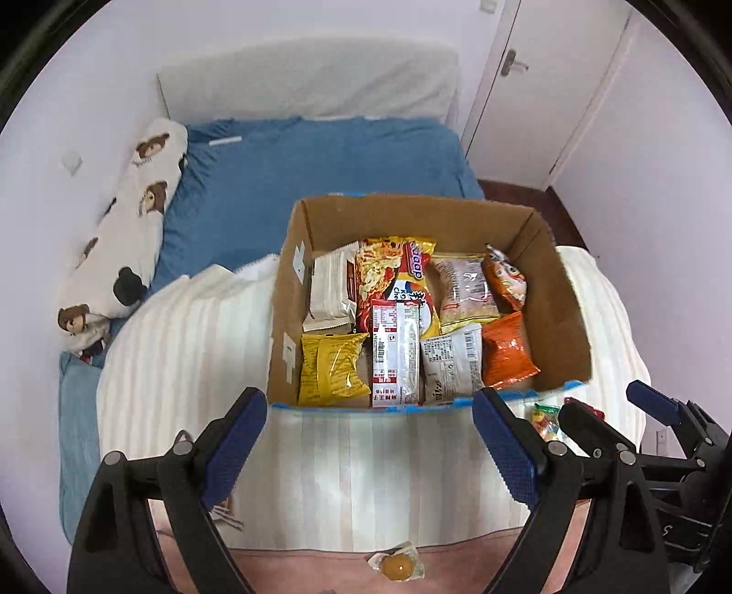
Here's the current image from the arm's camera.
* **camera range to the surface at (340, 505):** 0.252 metres
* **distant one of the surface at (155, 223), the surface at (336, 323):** The surface at (155, 223)
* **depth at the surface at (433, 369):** 0.321 metres
